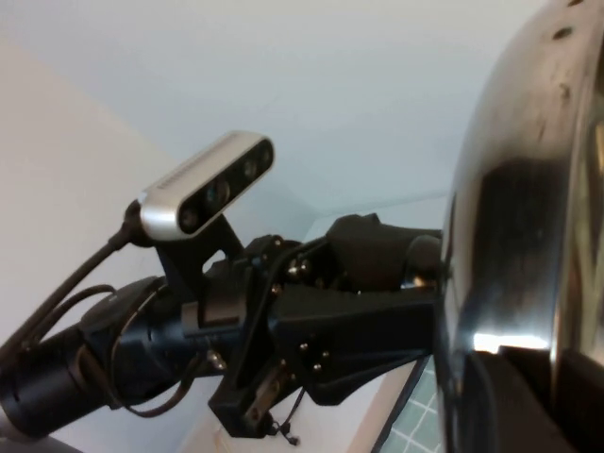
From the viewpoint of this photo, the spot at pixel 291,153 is 1.011 m away.
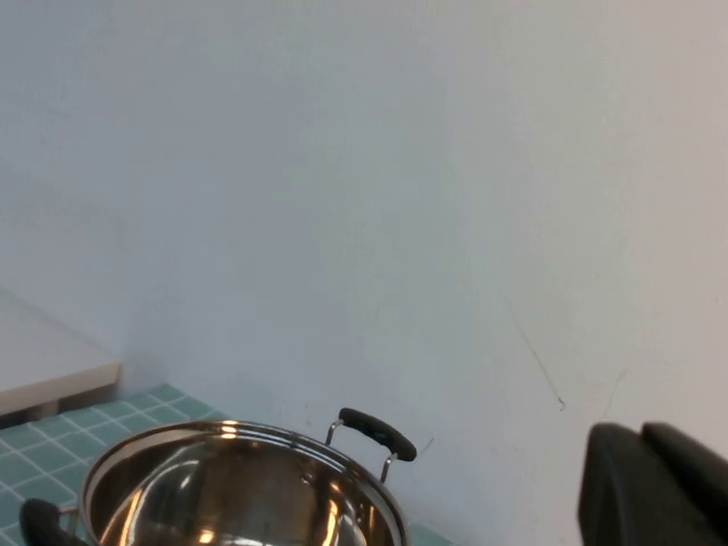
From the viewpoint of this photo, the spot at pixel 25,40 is 0.934 m away.
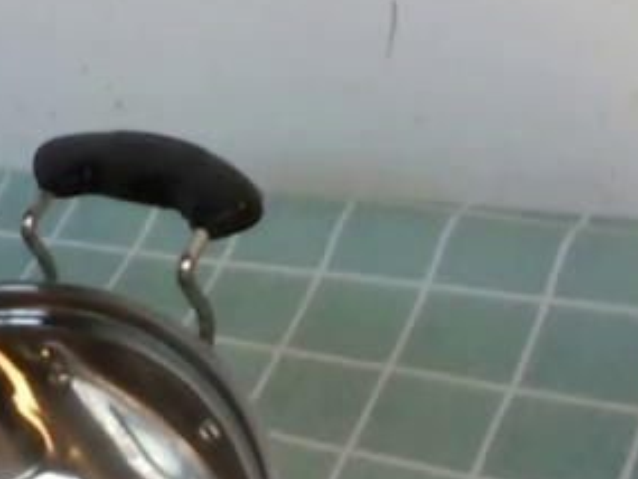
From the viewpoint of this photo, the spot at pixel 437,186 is 0.569 m away.
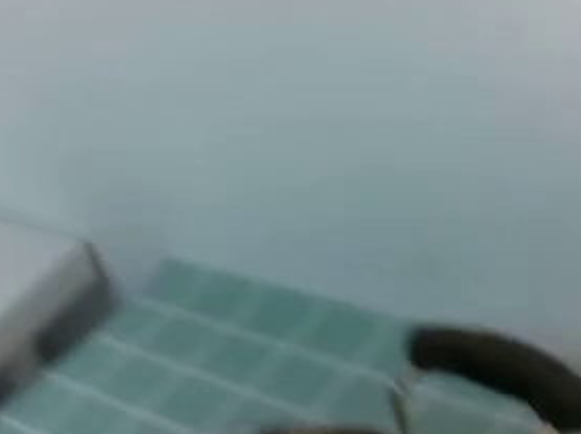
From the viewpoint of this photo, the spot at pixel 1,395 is 0.890 m away.
